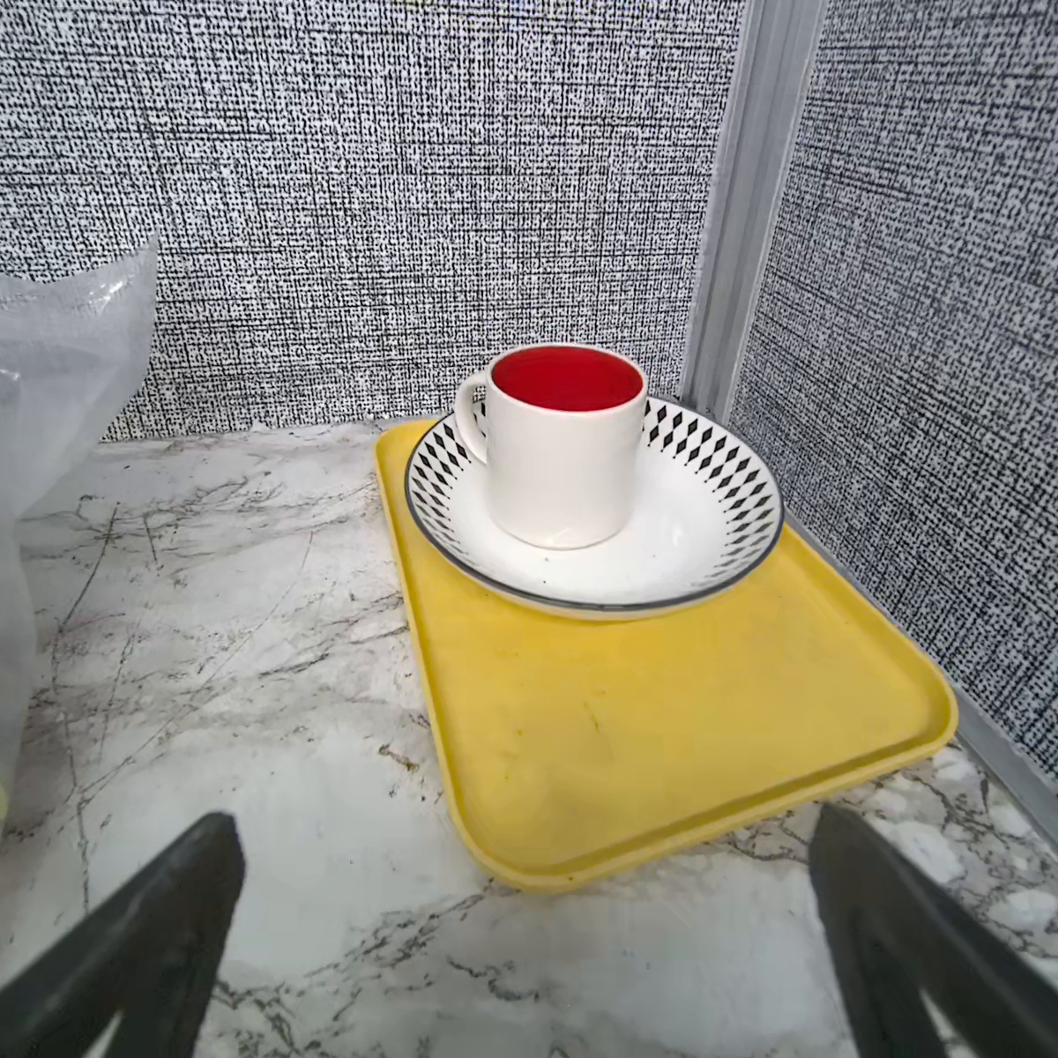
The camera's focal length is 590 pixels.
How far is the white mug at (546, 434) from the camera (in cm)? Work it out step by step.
True size ≈ 10.6 cm
Opposite edges: (535, 544), (556, 344)
Size in the image = sqrt((556 - 535)^2 + (544 - 344)^2) = 201 px
Distance from the camera = focal length * true size / size in the image = 590 * 10.6 / 201 = 31.1 cm
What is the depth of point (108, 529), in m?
0.356
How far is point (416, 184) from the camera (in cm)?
38.9
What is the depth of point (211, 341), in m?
0.407
